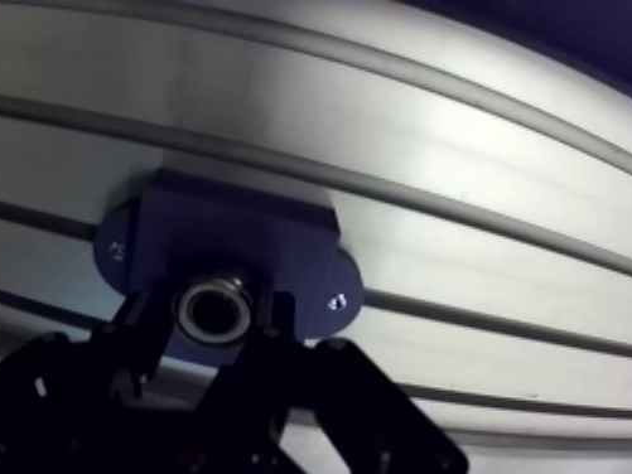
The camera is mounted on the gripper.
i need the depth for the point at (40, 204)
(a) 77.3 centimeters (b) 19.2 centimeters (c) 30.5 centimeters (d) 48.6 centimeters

(b)

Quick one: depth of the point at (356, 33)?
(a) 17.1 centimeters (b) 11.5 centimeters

(a)

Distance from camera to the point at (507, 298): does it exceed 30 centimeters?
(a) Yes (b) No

(b)

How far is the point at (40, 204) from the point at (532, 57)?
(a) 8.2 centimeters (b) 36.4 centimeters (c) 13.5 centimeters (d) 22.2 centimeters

(d)

